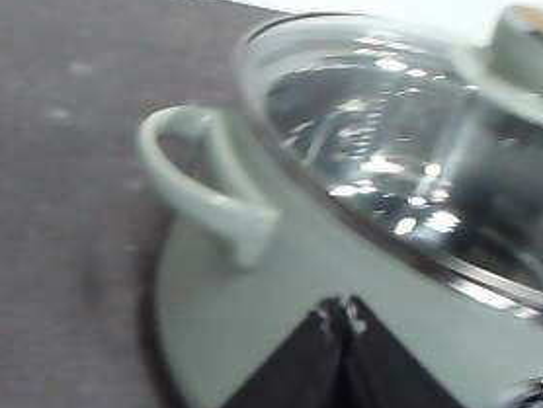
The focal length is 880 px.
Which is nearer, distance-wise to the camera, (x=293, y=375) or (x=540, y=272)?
(x=293, y=375)

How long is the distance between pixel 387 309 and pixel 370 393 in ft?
0.620

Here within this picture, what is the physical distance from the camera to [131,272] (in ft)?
1.506

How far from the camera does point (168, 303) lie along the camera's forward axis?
1.226ft

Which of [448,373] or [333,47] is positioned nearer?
[448,373]

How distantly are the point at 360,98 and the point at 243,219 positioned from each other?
168 millimetres

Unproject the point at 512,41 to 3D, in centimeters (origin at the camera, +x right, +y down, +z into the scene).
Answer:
(9.4, -6.3, 33.6)

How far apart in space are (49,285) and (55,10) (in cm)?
34.0

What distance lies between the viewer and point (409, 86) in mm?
464

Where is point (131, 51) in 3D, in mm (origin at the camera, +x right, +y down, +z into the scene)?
(-107, -117, 683)

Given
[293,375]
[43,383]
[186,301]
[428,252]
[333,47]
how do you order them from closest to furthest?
[293,375] → [428,252] → [186,301] → [43,383] → [333,47]

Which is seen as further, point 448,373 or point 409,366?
point 448,373

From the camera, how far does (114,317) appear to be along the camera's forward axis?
427mm

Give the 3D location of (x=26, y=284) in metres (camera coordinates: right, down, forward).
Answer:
(-0.114, 0.037, 0.428)

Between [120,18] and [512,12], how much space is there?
451 mm

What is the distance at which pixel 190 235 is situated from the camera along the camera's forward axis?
14.05 inches

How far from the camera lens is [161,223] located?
0.502 meters

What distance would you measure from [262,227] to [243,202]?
0.012m

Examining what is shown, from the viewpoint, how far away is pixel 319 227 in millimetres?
295

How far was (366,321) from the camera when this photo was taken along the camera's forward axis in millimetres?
120

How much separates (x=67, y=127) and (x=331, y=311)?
460 millimetres

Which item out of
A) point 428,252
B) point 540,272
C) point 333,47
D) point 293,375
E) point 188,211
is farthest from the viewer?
point 540,272

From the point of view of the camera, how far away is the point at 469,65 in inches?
13.74
